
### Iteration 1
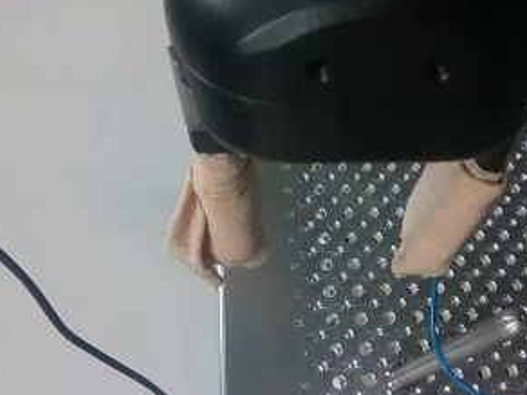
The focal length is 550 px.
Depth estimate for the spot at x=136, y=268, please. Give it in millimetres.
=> 376
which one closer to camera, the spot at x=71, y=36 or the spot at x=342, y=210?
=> spot at x=342, y=210

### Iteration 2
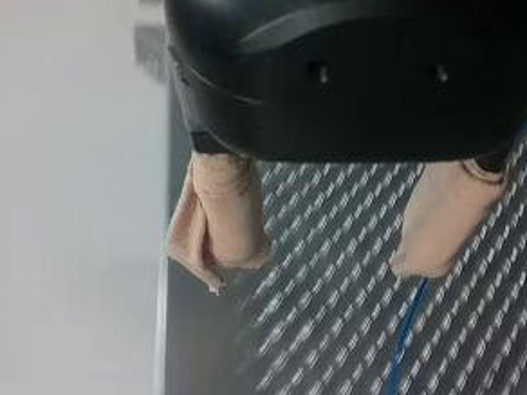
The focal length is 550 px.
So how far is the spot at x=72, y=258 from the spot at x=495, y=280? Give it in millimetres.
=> 305
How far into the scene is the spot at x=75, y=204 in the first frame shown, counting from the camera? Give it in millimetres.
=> 394
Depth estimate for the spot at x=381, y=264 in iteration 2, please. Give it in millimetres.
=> 398
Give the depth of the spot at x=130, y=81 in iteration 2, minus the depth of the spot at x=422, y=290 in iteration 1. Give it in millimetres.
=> 108
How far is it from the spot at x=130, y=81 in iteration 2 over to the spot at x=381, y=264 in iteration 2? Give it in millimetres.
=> 266
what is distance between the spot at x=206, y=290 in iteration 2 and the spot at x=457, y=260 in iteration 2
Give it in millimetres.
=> 189
